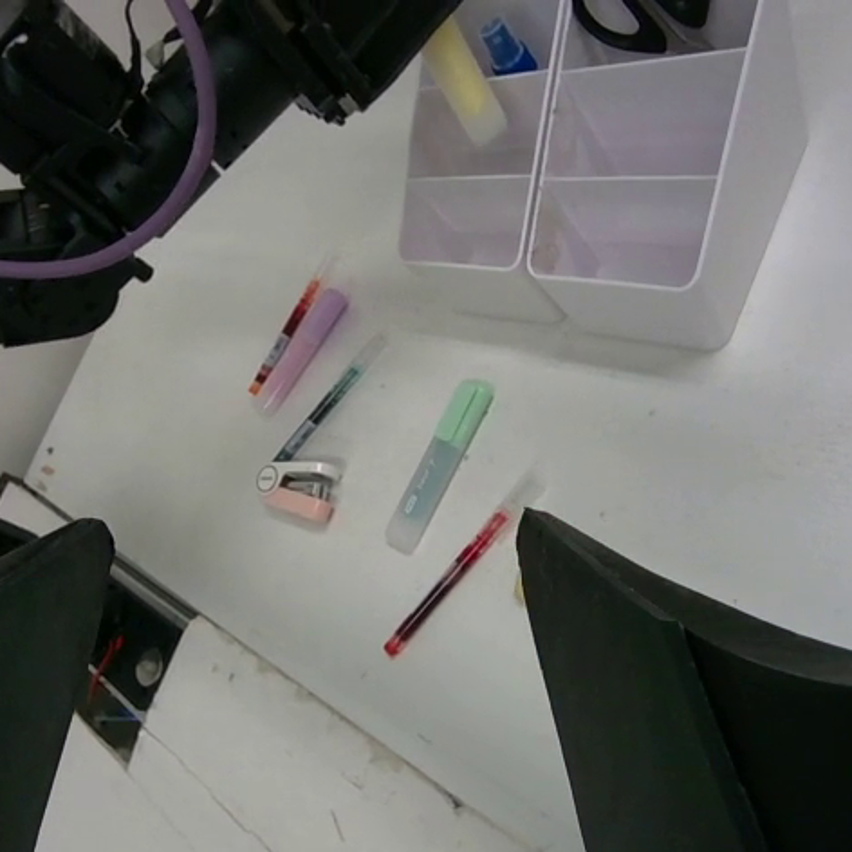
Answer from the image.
Should the hand be moved left or right to match up with the white organiser located at (688,197)? right
What left-right shift would put the TCP in line with the scissors located at (668,35)? 176 mm to the right
Along the approach vector, what's the offset from the TCP to the white organiser located at (688,197)? 226 mm
